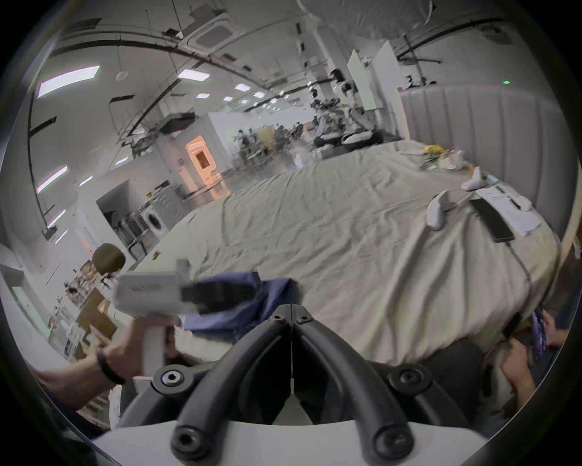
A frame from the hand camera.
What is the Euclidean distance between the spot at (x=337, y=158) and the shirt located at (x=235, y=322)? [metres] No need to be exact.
Approximately 1.05 metres
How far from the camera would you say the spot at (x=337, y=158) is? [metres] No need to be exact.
Approximately 1.01 metres
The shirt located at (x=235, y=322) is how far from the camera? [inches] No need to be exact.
Approximately 11 inches
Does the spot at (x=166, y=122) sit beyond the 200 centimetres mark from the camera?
Yes
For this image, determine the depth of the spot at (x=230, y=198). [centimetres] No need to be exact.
Approximately 117 centimetres
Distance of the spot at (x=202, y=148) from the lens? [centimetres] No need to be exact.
Approximately 640 centimetres
